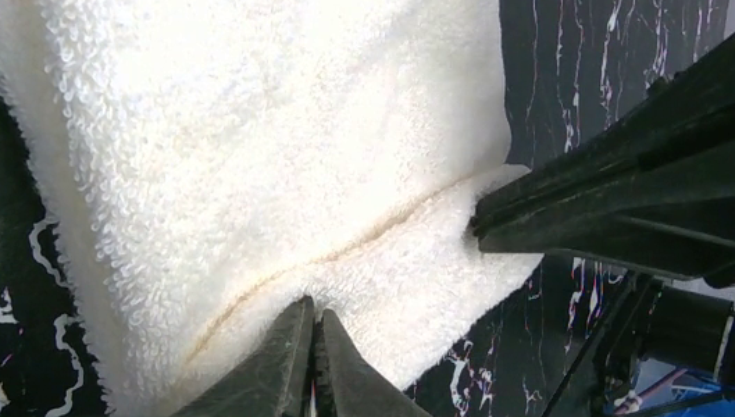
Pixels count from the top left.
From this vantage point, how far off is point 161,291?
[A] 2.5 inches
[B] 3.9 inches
B
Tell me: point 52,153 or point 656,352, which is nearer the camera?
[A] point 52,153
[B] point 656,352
A
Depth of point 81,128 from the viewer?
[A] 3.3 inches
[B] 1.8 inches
A
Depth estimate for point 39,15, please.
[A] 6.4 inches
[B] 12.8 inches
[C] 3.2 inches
C
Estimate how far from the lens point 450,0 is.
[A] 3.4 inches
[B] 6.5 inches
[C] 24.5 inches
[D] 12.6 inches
B
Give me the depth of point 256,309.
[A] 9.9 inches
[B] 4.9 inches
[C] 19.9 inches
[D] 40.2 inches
B
